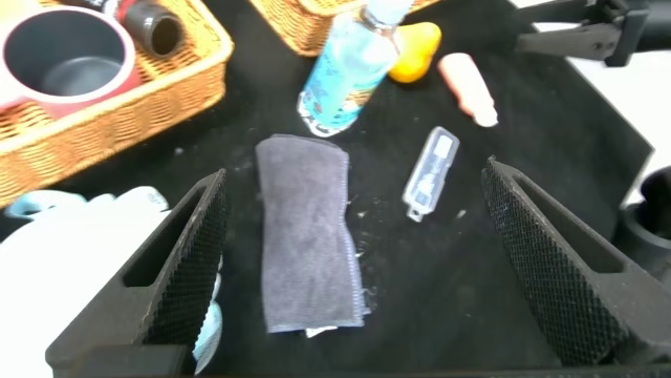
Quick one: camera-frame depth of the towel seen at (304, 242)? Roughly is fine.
Around 12 inches.
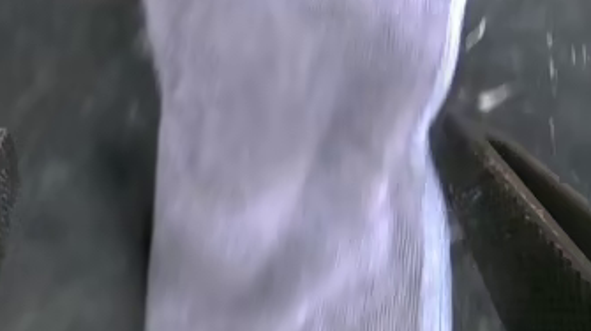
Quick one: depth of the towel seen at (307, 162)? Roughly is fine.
Around 6 inches.
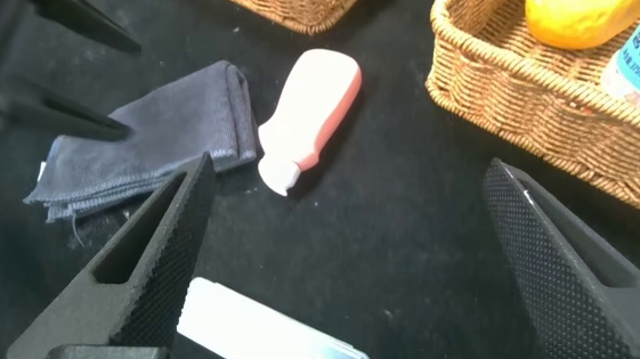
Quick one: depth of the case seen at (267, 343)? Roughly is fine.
Around 9 inches.
